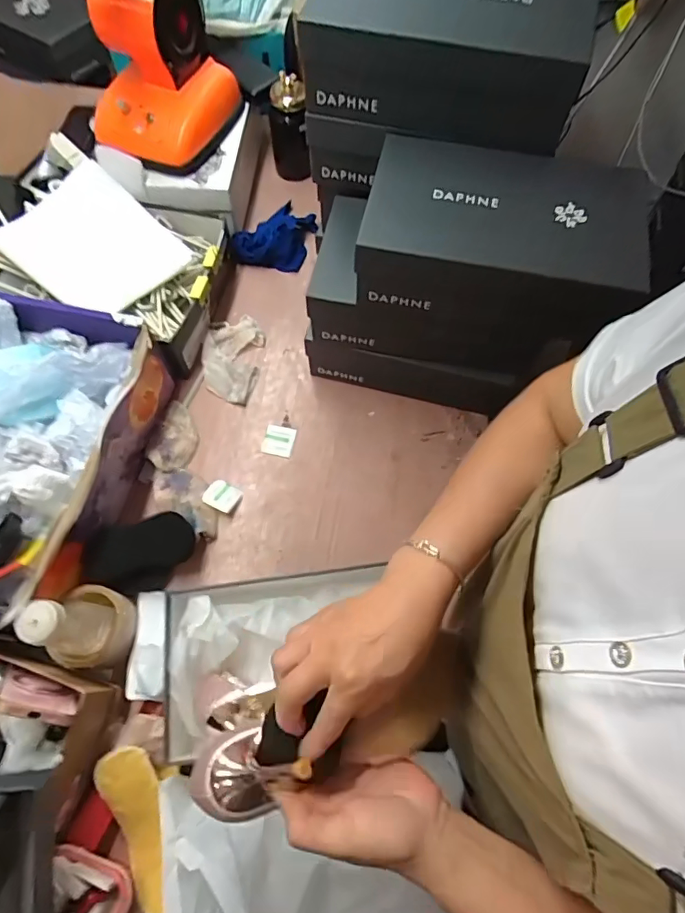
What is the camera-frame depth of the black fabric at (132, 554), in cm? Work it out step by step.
Opposite edges: (81, 572), (196, 541)
True size across the view ≈ 15.2 cm
Apparent size = √((196 - 81)² + (572 - 541)²) = 119 px
Focal length ≈ 500 px
Distance from the camera = focal length × true size / apparent size = 500 × 15.2 / 119 = 63.9 cm
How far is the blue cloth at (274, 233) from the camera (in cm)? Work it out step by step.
Opposite edges: (235, 233), (315, 233)
True size across the view ≈ 14.1 cm
Apparent size = 315 - 235 = 80 px
Distance from the camera = focal length × true size / apparent size = 500 × 14.1 / 80 = 88.1 cm
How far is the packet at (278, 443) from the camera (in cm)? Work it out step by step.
Opposite edges: (263, 438), (293, 444)
True size across the view ≈ 4.7 cm
Apparent size = √((293 - 263)² + (444 - 438)²) = 31 px
Distance from the camera = focal length × true size / apparent size = 500 × 4.7 / 31 = 75.8 cm
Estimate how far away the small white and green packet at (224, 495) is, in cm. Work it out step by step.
Opposite edges: (206, 487), (238, 505)
True size across the view ≈ 5.1 cm
Apparent size = √((238 - 206)² + (505 - 487)²) = 37 px
Distance from the camera = focal length × true size / apparent size = 500 × 5.1 / 37 = 68.9 cm
